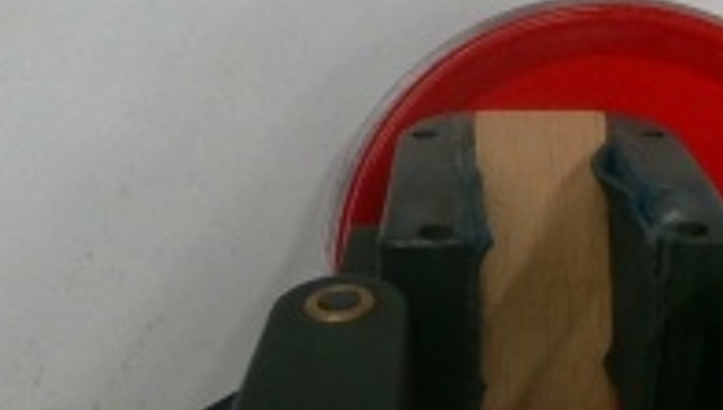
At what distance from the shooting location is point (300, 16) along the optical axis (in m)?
0.14

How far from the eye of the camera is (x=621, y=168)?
0.09 meters

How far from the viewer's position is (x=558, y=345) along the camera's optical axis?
95 millimetres

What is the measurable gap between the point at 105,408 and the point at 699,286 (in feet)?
0.30

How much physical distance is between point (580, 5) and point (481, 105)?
0.02 metres

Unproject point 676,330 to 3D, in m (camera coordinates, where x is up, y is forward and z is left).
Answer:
(-0.013, 0.078, -0.032)

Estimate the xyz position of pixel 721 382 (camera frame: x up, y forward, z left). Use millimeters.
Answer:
(-19, 79, -38)

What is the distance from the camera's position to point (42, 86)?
14.1cm

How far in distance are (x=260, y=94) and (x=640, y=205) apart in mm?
70

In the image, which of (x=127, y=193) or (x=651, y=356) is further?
(x=127, y=193)

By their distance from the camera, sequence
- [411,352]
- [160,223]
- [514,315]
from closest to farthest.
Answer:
[411,352], [514,315], [160,223]

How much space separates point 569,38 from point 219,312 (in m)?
0.07

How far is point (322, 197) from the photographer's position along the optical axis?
0.13 m

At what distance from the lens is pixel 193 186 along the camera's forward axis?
13.3 cm

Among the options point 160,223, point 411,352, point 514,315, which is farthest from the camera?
point 160,223

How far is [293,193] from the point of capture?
130 mm

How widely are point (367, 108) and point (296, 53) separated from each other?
0.01m

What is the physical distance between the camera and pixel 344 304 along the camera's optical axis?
78 millimetres

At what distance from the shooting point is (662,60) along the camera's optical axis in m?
0.11

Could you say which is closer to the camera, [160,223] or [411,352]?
[411,352]

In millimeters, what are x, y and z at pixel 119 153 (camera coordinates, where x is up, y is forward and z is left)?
(8, 136, 38)

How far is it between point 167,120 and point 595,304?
7.7 centimetres
